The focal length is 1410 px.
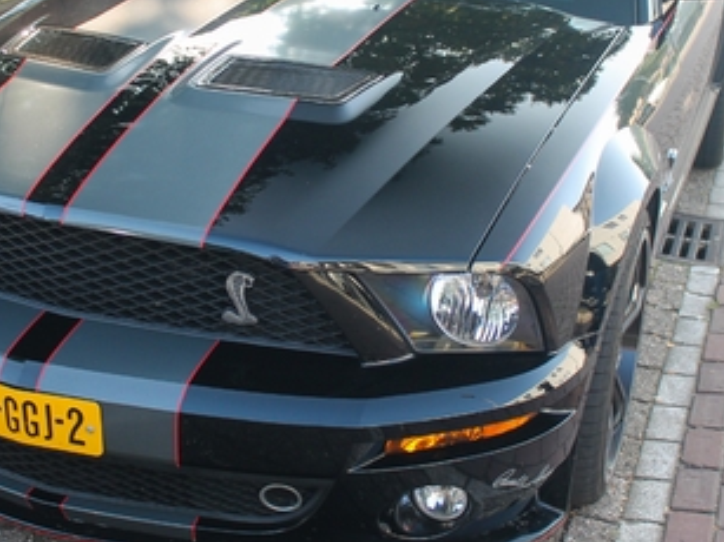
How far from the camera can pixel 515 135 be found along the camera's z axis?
10.4ft

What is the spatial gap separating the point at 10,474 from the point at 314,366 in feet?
2.43

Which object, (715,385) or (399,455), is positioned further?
(715,385)

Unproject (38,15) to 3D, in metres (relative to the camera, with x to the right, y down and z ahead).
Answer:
(-0.87, -0.69, 3.74)

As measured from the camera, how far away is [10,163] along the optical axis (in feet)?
9.77

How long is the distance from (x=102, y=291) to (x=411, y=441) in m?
0.71

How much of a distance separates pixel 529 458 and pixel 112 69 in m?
1.31

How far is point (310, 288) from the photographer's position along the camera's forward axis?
9.11ft

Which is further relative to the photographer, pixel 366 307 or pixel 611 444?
pixel 611 444

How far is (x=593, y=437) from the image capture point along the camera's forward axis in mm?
3300

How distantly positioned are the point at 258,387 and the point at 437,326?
375mm

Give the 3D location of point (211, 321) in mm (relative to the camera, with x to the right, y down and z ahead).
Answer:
(-307, 103, 2864)

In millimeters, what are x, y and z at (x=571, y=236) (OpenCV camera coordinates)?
(443, -73, 3000)

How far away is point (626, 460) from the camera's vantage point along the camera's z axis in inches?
151

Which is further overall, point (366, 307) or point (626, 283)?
point (626, 283)

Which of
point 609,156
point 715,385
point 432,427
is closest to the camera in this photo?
point 432,427

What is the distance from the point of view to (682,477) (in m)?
3.79

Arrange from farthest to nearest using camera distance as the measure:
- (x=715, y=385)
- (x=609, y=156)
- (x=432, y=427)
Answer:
(x=715, y=385) > (x=609, y=156) > (x=432, y=427)

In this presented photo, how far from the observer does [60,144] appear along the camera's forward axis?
3012mm

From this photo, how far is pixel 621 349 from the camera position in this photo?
3540 millimetres

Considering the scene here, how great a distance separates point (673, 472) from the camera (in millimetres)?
3802

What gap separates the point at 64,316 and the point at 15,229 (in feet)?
0.72

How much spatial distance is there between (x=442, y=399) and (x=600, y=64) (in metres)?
1.23
